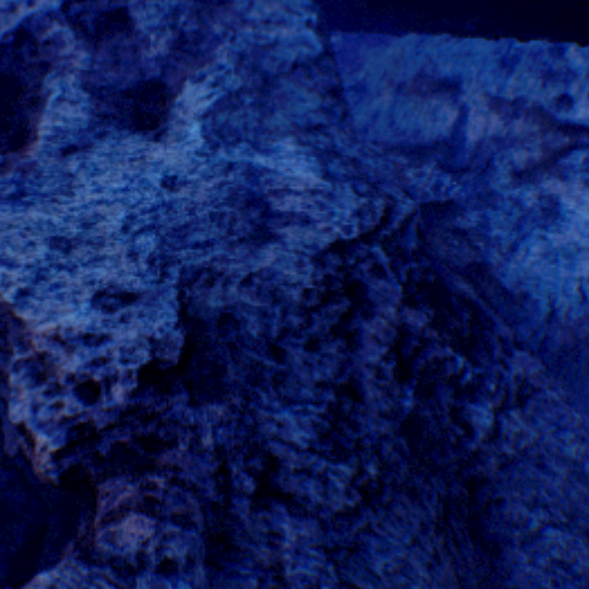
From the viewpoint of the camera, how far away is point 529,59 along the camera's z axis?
3.70 meters

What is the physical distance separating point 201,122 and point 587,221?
1799mm

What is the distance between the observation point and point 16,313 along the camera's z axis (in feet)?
7.26

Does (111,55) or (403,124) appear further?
(403,124)

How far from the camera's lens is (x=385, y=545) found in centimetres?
234

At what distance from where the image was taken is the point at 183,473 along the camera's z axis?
2.11 m

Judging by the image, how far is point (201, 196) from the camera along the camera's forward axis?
2.51 m

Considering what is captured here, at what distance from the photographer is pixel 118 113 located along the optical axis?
2699mm

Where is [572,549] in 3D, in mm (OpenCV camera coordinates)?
(960, 898, 2957)

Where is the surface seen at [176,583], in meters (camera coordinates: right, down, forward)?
(-0.33, 0.75, 1.95)

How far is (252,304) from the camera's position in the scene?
7.99ft

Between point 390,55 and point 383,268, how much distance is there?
1.87m

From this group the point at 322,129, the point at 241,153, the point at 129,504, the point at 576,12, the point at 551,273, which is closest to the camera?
the point at 129,504

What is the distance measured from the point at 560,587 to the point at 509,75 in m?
2.27

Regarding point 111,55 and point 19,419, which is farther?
point 111,55

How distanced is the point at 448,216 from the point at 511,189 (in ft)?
0.99

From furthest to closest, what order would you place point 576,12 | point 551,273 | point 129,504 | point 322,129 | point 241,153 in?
1. point 551,273
2. point 322,129
3. point 241,153
4. point 576,12
5. point 129,504

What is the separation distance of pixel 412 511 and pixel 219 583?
735 millimetres

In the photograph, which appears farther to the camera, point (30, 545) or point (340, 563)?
point (30, 545)

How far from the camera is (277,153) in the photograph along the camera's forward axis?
2708 millimetres

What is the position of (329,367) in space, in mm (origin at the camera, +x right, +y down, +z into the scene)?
(93, 229, 2486)

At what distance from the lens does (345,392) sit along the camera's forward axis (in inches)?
97.6

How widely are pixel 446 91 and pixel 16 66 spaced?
7.16 feet
